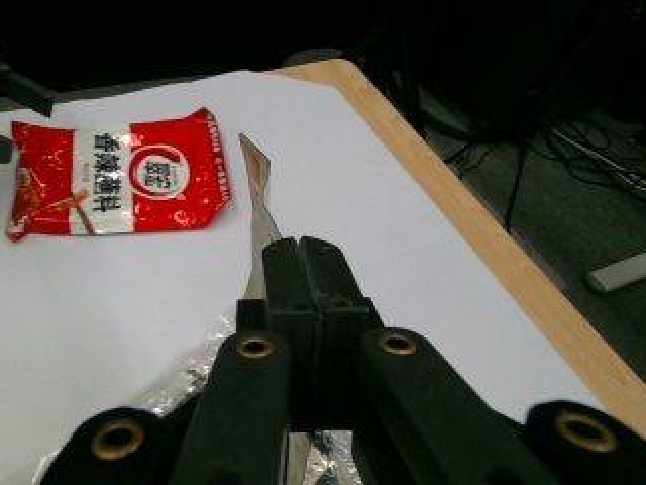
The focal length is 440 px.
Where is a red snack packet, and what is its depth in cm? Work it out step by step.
Location: (130, 176)
Opposite edges: (17, 181), (225, 167)
Apparent span = √((225 − 17)² + (181 − 167)²) = 208 px
Actual span ≈ 20.4 cm
Depth = focal length × actual span ÷ apparent span = 440 × 20.4 ÷ 208 = 43.2 cm
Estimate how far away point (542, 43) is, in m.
1.317
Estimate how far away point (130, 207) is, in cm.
43.3
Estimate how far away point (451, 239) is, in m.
0.468
